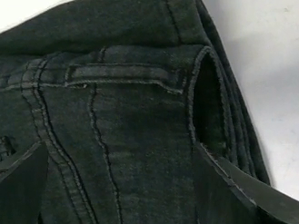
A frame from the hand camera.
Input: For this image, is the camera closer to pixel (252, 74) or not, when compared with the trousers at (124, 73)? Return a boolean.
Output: False
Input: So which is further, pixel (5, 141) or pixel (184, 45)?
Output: Pixel (5, 141).
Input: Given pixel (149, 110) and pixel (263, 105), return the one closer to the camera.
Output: Pixel (149, 110).
